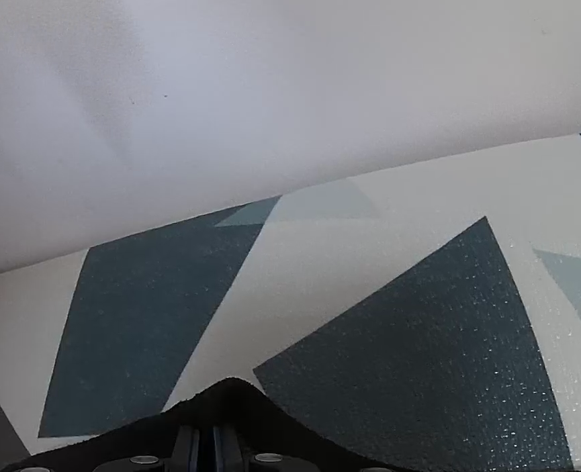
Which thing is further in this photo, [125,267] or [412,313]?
[125,267]

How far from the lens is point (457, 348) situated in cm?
16.7

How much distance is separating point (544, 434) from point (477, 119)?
152mm

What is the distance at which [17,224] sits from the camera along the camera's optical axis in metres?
0.277

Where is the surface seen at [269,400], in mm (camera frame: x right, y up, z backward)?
(-6, -56, -165)

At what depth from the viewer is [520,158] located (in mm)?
221

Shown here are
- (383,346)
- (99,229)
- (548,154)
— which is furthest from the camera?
(99,229)

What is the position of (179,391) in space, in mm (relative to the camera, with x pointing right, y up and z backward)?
(-43, -61, -187)

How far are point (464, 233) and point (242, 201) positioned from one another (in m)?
0.118

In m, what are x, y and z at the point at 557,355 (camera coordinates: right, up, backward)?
(0.094, -0.036, -0.152)

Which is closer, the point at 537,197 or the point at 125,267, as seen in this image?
the point at 537,197

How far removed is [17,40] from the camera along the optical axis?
0.651 feet

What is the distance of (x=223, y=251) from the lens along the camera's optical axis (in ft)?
0.770

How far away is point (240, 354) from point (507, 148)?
6.28 inches

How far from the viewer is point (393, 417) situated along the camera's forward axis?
0.156 metres

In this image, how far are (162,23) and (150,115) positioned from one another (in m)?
0.049

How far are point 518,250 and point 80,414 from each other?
0.196 m

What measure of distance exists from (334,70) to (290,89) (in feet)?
0.074

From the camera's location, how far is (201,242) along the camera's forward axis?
0.245 metres

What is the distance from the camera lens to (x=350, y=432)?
156 millimetres

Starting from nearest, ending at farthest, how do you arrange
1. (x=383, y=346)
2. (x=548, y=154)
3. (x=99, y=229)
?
(x=383, y=346) → (x=548, y=154) → (x=99, y=229)

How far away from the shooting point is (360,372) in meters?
0.171

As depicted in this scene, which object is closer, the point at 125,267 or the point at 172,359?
the point at 172,359
